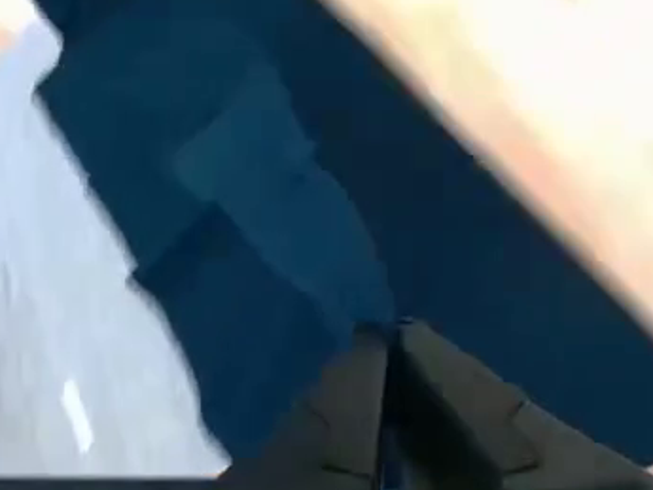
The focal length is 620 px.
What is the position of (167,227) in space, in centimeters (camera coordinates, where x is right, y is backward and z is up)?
(-10.3, -39.8, 1.1)

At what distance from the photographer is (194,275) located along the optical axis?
15.01 inches

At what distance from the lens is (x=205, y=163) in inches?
15.23

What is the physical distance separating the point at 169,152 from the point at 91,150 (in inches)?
3.19

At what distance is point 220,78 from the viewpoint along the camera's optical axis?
1.289 feet

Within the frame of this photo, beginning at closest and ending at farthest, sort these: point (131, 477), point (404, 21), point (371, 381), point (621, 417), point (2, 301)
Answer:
point (371, 381), point (621, 417), point (404, 21), point (131, 477), point (2, 301)

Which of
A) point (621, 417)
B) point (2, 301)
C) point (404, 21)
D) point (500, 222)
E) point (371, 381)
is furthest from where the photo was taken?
point (2, 301)

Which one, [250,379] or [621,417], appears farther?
[250,379]

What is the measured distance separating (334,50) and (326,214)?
98 millimetres

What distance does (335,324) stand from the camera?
12.59 inches

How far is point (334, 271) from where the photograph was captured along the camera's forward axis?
32.5 cm

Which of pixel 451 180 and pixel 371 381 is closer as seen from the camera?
pixel 371 381

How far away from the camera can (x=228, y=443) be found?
1.132 ft

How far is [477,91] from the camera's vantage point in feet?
1.013

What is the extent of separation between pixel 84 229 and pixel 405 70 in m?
0.258

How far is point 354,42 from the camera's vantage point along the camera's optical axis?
1.147ft

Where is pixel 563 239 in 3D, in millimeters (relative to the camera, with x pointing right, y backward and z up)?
(107, -276, 3)

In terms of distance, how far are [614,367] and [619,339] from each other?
0.48 inches

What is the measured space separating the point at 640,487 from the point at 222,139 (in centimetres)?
36.4

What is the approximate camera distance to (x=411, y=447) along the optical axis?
8.8 cm

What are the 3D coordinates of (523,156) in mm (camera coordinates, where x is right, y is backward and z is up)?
(94, -291, 42)

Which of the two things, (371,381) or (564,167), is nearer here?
(371,381)

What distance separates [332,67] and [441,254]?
0.129 m
